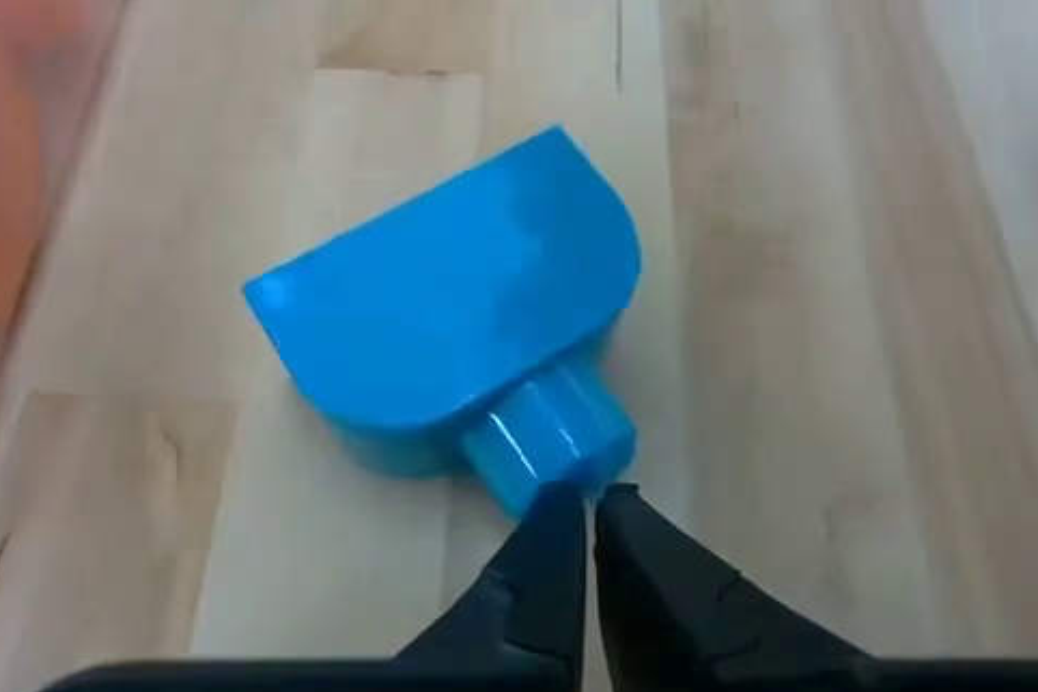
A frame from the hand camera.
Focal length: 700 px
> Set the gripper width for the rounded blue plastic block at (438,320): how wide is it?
I'd estimate 0.053m.
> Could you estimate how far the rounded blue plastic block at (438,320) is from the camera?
That's 0.108m.
